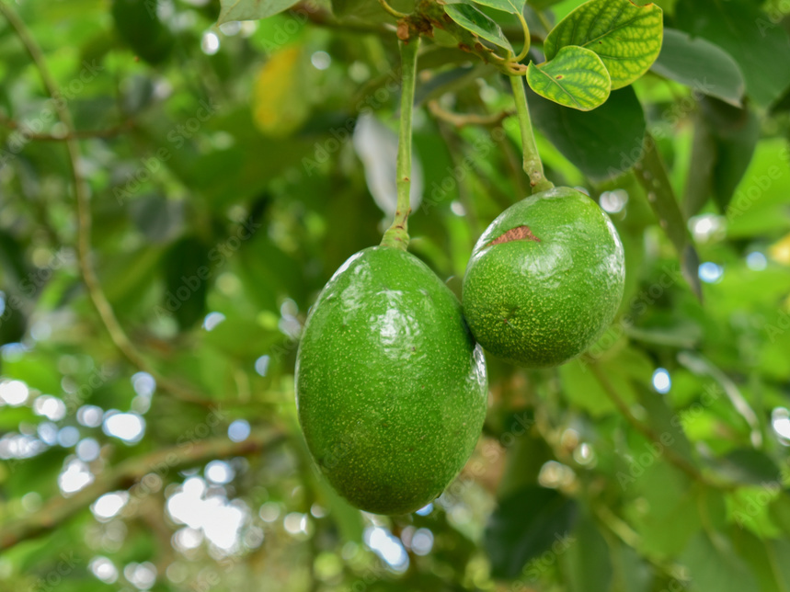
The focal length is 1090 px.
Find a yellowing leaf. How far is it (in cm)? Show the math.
Position in the image: (280, 94)
Opposite edges: (275, 137), (286, 47)
Size in pixels = √((286 − 275)² + (137 − 47)²) = 91 px
Actual size ≈ 5.9 cm
Distance = focal length × actual size ÷ size in pixels = 1090 × 5.9 ÷ 91 = 70.7 cm
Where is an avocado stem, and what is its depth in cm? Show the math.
Position in the image: (404, 151)
Opposite edges: (398, 248), (411, 37)
Size in pixels = √((411 − 398)² + (248 − 37)²) = 211 px
Actual size ≈ 8.5 cm
Distance = focal length × actual size ÷ size in pixels = 1090 × 8.5 ÷ 211 = 43.9 cm
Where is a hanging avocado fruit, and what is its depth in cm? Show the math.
Position in the image: (390, 367)
Opposite edges: (386, 514), (408, 39)
Size in pixels = √((408 − 386)² + (514 − 39)²) = 476 px
Actual size ≈ 18.2 cm
Distance = focal length × actual size ÷ size in pixels = 1090 × 18.2 ÷ 476 = 41.7 cm
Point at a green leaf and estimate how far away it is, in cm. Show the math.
Position in the image: (668, 210)
Opposite edges: (646, 132), (701, 298)
Size in pixels = √((701 − 646)² + (298 − 132)²) = 175 px
Actual size ≈ 8.0 cm
Distance = focal length × actual size ÷ size in pixels = 1090 × 8.0 ÷ 175 = 49.8 cm
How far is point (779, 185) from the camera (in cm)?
81.2
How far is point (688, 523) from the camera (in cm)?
65.2
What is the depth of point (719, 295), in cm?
82.6
